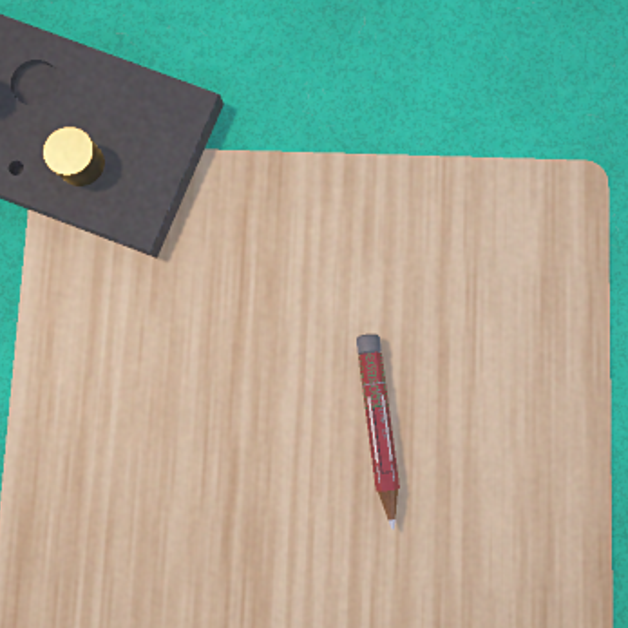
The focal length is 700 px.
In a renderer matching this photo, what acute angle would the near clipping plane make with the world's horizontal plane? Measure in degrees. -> About 12 deg
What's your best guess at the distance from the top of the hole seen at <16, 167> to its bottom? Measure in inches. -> About 0.2in
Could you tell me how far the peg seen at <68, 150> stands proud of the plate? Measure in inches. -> About 0.6in
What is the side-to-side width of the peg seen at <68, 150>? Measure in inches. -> About 0.9in
